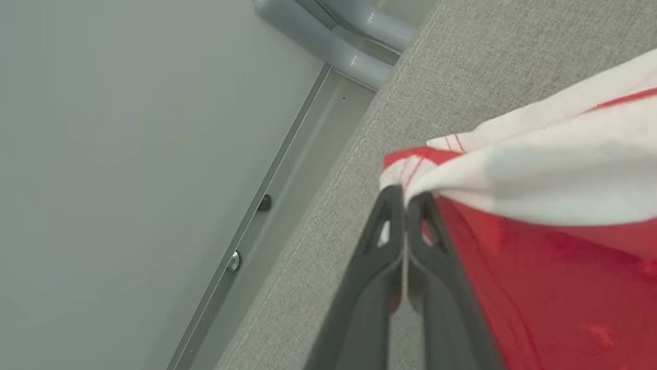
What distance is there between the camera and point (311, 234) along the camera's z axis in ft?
0.595

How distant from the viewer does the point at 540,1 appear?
14.9 centimetres

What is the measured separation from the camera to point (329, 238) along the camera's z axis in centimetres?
17.3

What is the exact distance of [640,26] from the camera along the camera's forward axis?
0.431 feet

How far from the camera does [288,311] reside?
0.180m

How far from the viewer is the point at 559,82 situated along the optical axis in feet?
0.462

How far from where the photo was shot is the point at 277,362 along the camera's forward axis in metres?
0.181

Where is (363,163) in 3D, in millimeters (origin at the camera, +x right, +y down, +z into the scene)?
(15, -9, 172)

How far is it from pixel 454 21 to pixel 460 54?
16mm

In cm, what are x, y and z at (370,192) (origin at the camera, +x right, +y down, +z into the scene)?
(1.8, 0.3, 16.9)

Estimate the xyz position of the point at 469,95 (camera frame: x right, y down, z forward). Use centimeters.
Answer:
(5.8, -3.7, 15.6)

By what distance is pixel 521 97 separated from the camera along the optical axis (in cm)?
14.6

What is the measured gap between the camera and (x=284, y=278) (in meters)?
0.187
